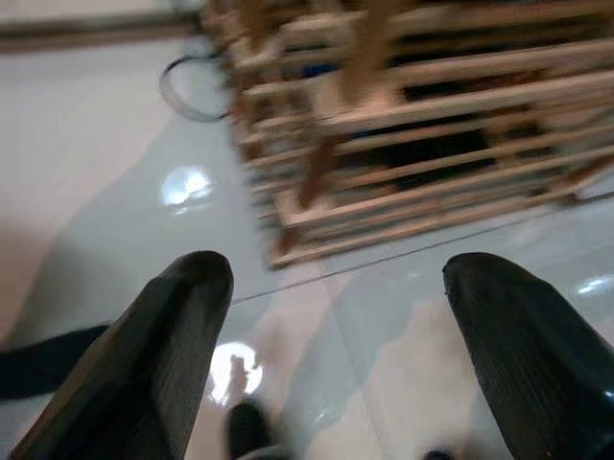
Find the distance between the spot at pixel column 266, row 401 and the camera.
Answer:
~65.0 cm.
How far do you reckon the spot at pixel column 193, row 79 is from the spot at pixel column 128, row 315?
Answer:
~85.6 cm.
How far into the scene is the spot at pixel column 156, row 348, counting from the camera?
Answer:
~6.3 cm.
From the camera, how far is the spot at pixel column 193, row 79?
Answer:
~82.6 cm.
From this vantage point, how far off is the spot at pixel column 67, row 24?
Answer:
~84.0 cm.
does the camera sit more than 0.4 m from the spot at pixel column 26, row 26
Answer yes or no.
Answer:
Yes.
